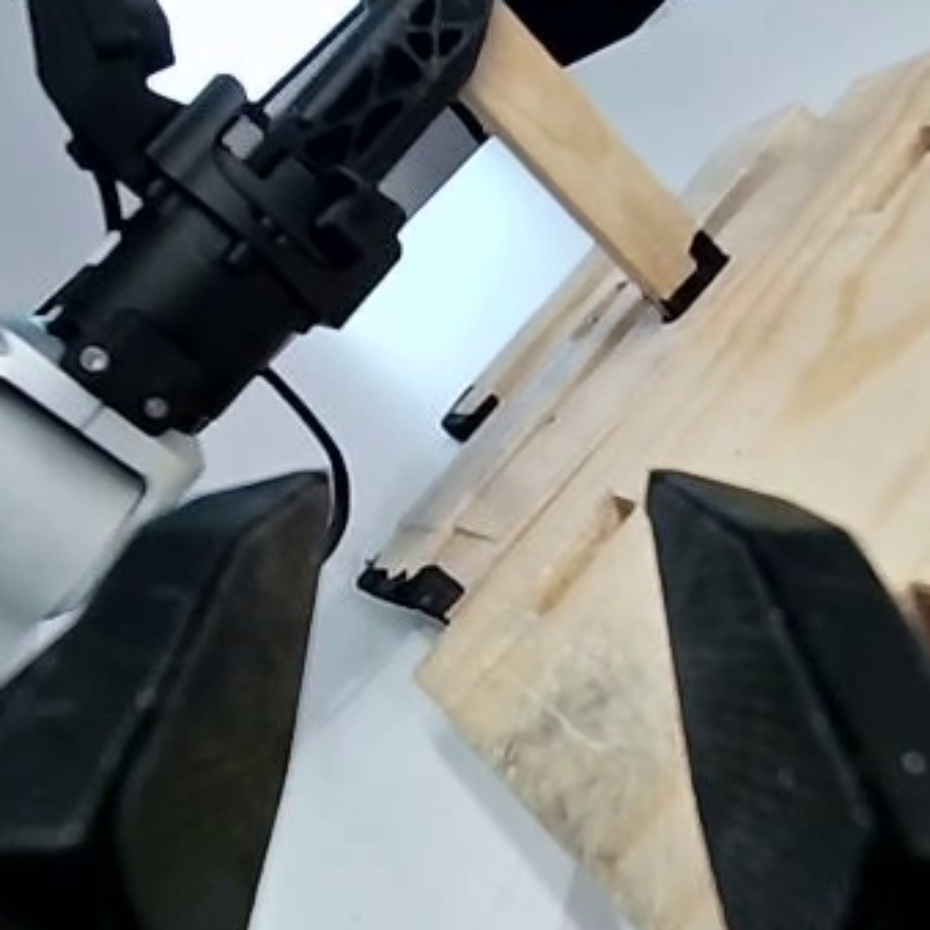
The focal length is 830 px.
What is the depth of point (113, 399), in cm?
20.1
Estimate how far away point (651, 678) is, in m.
0.158
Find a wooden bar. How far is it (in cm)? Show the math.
Location: (574, 141)
Edges: (550, 194), (616, 132)
Apparent size = sqrt((616 - 550)^2 + (194 - 132)^2) = 91 px
Actual size ≈ 2.7 cm
Distance from the camera = focal length * actual size / apparent size = 830 * 2.7 / 91 = 24.6 cm
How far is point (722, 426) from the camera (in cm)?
19.9
